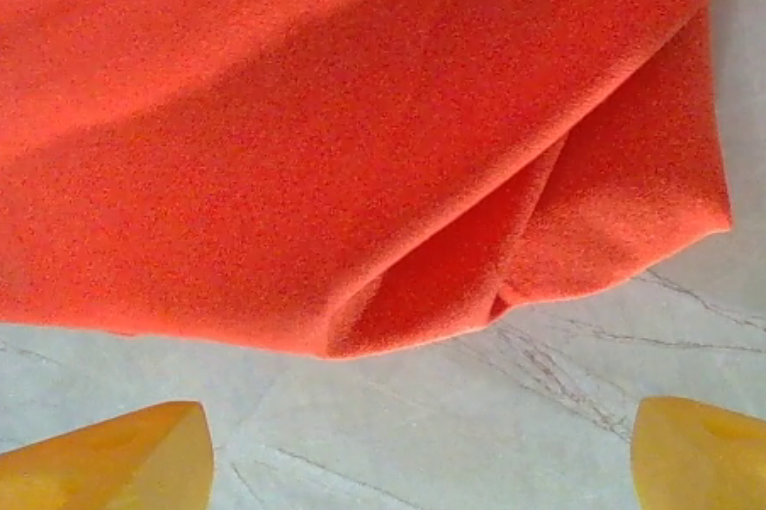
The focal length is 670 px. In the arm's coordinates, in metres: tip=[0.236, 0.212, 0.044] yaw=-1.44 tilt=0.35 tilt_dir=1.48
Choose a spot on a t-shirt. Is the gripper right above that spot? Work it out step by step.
T-shirt: at (299, 28)
Going straight down, the gripper lands at: (456, 357)
Gap right in the image ≈ -0.031 m
Gap up in the image ≈ 0.049 m
Image right, in the arm's axes = (cos(yaw), sin(yaw)) = (cos(-1.44), sin(-1.44)) = (0.130, -0.991)
Image up, in the arm's axes = (-sin(yaw), cos(yaw)) = (0.991, 0.130)
Move = gap right × image right + gap up × image up = -0.031 × (0.130, -0.991) + 0.049 × (0.991, 0.130) = (0.045, 0.037) m
New position = tip + move = (0.236, 0.212) + (0.045, 0.037) = (0.281, 0.249) m
Length of the move = √(0.045² + 0.037²) = 0.058 m
Lined up (within 0.02 m)? 0.058 ≥ 0.02, so no
